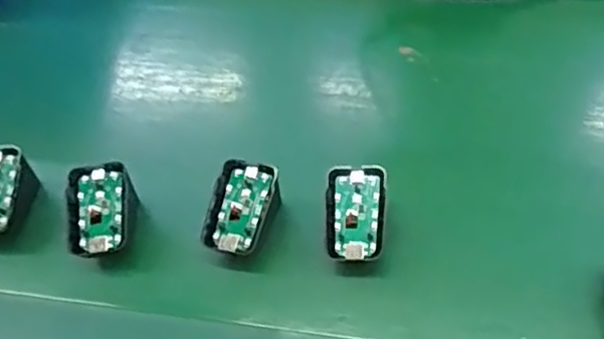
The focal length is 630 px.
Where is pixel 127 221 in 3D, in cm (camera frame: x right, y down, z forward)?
(-12.9, 4.4, 52.3)

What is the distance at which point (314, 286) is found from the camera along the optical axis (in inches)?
18.29

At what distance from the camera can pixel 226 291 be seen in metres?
0.48

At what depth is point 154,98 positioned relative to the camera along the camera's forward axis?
0.61 metres

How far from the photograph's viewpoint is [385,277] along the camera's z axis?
457 millimetres

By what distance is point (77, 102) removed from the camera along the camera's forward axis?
85.0cm

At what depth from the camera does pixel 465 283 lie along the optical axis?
1.438ft

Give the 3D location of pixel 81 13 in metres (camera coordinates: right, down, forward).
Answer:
(-0.239, -0.171, 0.822)

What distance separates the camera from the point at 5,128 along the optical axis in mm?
842

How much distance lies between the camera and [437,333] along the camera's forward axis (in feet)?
1.36

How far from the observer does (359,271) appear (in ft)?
1.52

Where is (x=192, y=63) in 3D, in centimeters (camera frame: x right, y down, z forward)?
(-9.5, -9.4, 64.3)
